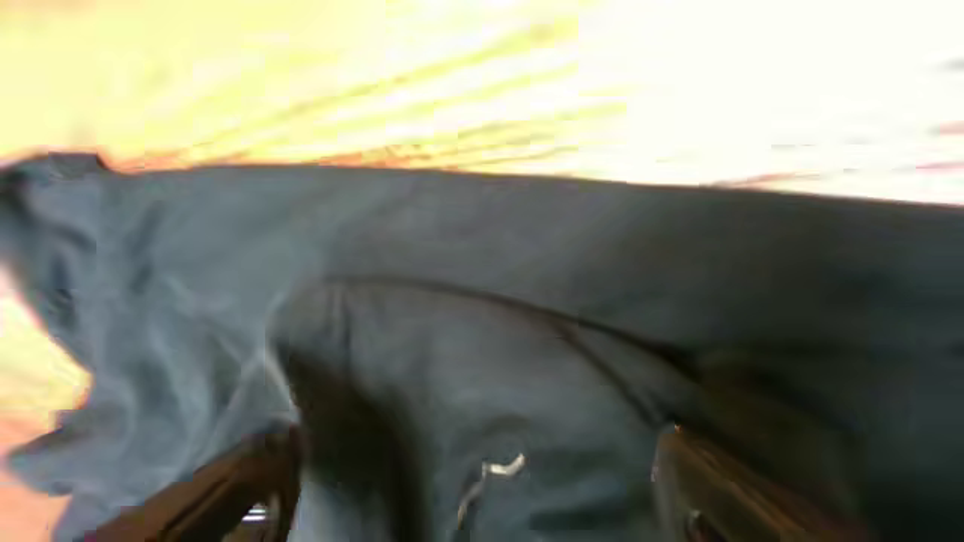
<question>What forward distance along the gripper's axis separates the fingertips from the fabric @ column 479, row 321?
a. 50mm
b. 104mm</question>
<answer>a</answer>
